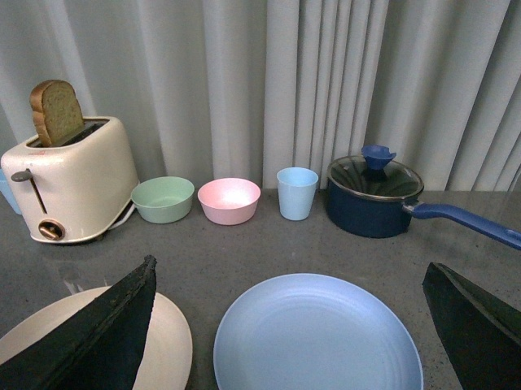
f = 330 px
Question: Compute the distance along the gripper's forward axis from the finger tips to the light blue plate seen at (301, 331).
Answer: 18.8 centimeters.

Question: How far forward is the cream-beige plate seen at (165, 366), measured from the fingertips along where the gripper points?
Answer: 13.5 centimeters.

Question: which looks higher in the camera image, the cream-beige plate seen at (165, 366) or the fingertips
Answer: The fingertips.

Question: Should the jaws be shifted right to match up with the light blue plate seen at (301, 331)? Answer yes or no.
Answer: Yes.

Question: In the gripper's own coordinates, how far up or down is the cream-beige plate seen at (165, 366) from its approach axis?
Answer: Down: 26.3 centimeters.

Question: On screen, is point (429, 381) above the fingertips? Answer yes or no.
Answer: No.

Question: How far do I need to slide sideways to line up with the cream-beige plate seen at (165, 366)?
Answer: Left: 11.2 centimeters.

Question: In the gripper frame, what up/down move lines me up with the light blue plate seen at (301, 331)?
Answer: Down: 27.2 centimeters.

